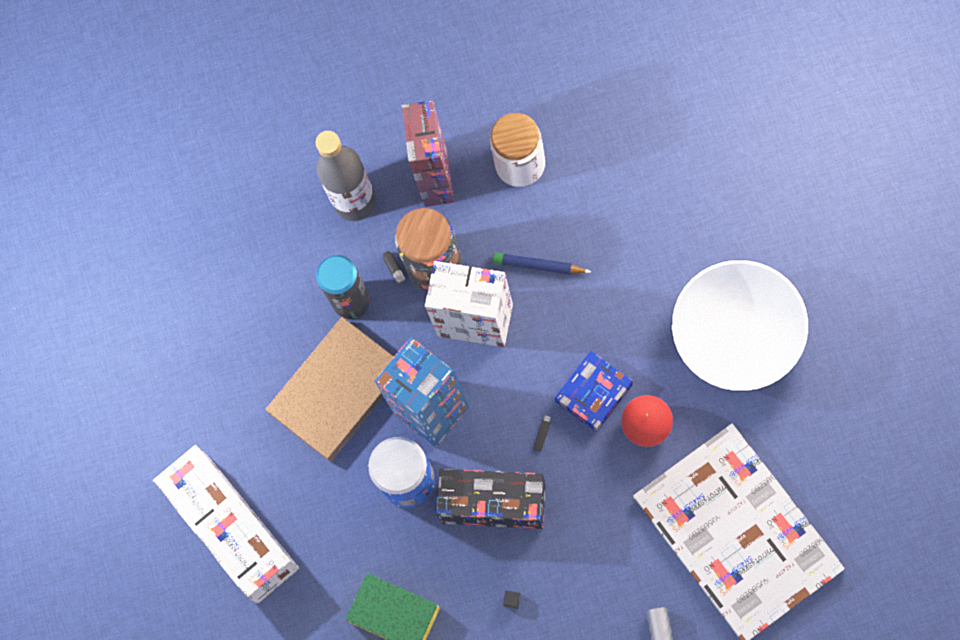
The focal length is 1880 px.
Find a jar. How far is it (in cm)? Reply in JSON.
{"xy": [517, 149], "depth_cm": 248.3}
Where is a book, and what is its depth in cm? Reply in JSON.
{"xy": [738, 533], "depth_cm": 242.8}
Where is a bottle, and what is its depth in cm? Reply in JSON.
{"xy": [344, 178], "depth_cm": 245.3}
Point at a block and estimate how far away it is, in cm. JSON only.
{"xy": [511, 599], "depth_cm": 242.6}
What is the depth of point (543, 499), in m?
2.448
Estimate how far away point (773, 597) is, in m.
2.403
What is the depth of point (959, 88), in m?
2.575
